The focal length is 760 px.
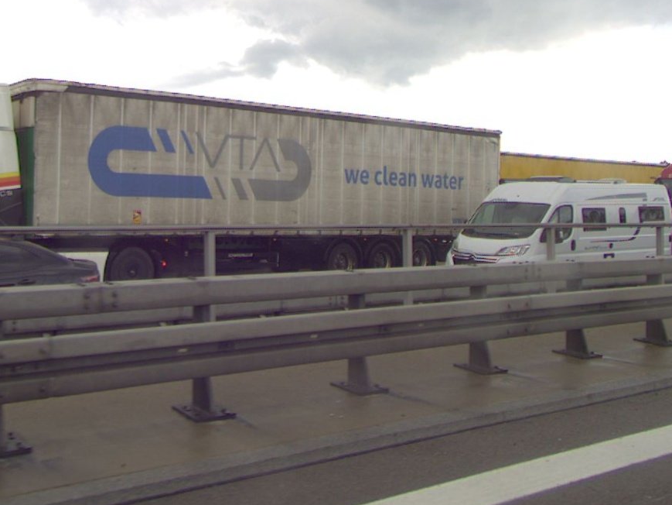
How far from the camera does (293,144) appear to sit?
685 inches

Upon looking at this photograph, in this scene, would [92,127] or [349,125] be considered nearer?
[92,127]

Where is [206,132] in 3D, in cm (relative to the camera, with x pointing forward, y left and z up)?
(1576, 272, 242)

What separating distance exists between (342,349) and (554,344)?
110 inches

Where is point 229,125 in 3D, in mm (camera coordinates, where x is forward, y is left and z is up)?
(16225, 2304, 2618)

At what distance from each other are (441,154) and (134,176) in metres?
9.16

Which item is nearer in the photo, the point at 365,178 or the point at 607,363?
the point at 607,363

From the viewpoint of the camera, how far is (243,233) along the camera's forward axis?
57.5 ft

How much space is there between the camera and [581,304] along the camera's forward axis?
7017 mm

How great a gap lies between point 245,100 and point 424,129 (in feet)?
19.2

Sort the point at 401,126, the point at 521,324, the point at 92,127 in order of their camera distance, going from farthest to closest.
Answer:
the point at 401,126 > the point at 92,127 > the point at 521,324

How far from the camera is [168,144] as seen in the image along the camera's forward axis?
15.2 metres

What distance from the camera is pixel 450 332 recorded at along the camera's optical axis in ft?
19.4

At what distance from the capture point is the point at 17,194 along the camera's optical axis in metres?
13.1

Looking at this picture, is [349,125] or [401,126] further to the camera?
[401,126]

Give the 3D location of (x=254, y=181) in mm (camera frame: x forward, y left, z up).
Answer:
(16801, 1827, 1507)

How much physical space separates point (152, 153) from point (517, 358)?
1017cm

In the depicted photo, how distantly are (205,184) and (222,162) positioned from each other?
2.15 ft

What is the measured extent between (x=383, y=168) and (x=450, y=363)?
13384 mm

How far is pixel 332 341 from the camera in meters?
5.17

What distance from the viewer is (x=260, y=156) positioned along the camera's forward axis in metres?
16.9

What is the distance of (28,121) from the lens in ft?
44.3

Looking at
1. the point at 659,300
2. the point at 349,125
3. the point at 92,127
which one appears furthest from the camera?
the point at 349,125
